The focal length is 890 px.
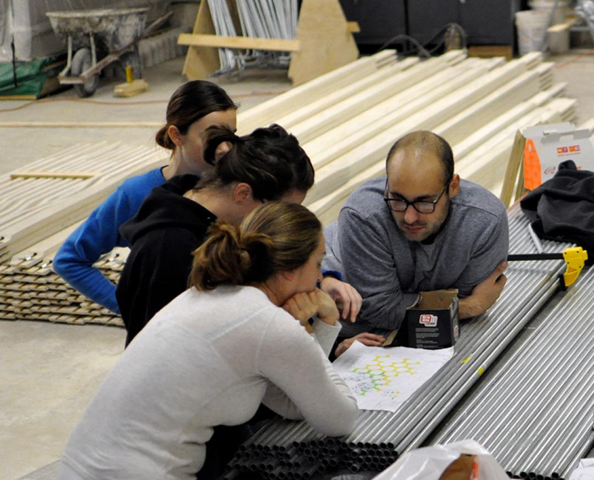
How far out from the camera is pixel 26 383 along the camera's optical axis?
15.2 ft

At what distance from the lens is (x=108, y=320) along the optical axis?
5.29 m

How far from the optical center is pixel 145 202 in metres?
2.64

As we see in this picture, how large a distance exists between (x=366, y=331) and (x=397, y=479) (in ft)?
4.24

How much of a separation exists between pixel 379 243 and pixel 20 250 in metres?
3.23

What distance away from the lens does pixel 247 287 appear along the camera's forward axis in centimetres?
221

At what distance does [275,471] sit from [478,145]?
5.16m

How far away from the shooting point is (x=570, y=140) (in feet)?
15.2

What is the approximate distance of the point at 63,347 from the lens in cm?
503

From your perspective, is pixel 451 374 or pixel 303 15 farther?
pixel 303 15

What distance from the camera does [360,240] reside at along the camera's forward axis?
314 cm

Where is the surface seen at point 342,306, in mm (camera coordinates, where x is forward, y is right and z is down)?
(2939, 150, 220)

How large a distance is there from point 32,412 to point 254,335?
257cm

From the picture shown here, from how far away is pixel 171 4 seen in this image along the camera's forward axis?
13.4 m

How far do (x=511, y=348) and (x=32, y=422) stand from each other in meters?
2.36

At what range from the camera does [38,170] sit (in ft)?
23.2

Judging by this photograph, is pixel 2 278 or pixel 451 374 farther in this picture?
pixel 2 278

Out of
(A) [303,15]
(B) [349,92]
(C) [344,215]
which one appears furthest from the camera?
(A) [303,15]

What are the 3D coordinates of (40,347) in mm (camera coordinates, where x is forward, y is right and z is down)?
(5059, -1457, 612)

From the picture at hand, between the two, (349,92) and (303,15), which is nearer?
(349,92)

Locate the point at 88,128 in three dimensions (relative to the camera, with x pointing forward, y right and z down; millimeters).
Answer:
(9375, -2203, -1181)

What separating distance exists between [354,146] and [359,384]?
4202 millimetres

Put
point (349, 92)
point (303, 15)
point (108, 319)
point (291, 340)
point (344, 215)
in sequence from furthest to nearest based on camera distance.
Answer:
1. point (303, 15)
2. point (349, 92)
3. point (108, 319)
4. point (344, 215)
5. point (291, 340)
